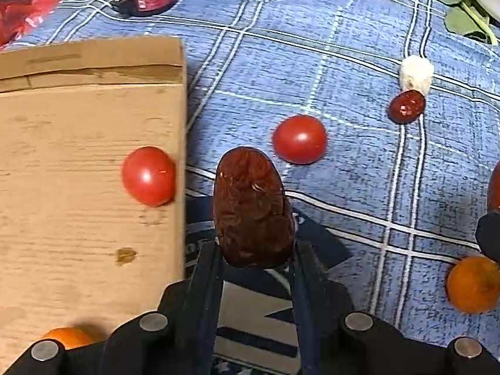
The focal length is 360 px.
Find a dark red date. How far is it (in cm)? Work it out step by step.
Pixel: (254, 223)
Edge pixels: (213, 215), (287, 201)
Span in pixels = sqrt((287 - 213)^2 + (215 - 201)^2) = 75 px
Physical span ≈ 2.4 cm
Distance from the camera = focal length * physical span / span in pixels = 360 * 2.4 / 75 = 11.5 cm
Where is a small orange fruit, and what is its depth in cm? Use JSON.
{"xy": [473, 282], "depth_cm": 15.5}
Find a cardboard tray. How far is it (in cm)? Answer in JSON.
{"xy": [25, 138], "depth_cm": 21.8}
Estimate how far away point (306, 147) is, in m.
0.210
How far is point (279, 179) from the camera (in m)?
0.123
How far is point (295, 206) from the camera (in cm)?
20.4
